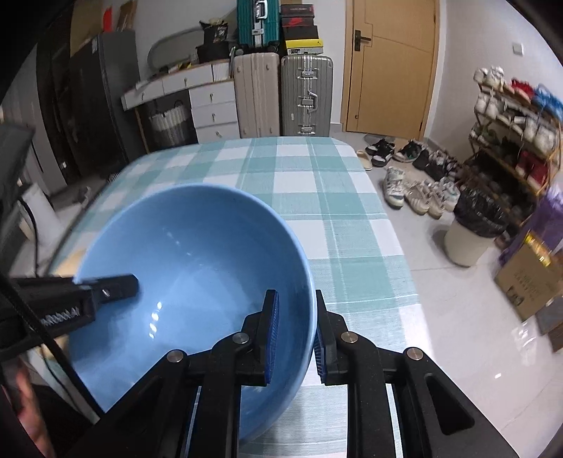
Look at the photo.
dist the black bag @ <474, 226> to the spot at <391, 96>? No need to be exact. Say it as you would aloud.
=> one thousand six hundred twenty-seven millimetres
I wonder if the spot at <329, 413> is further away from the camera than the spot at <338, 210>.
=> no
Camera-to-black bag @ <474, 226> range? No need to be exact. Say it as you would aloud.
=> six hundred forty-three millimetres
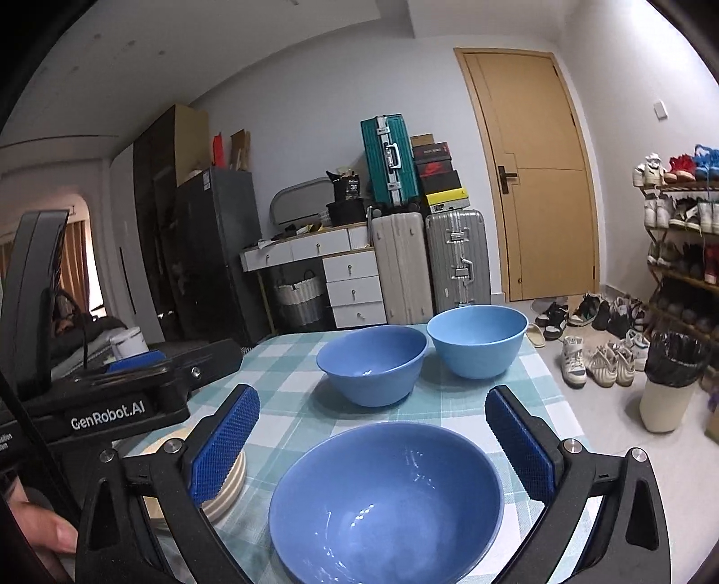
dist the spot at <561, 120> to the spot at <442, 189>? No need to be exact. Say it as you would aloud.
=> one thousand three hundred sixty-one millimetres
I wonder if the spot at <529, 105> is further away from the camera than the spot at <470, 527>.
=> yes
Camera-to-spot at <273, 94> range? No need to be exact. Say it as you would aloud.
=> one thousand eight hundred thirty-five millimetres
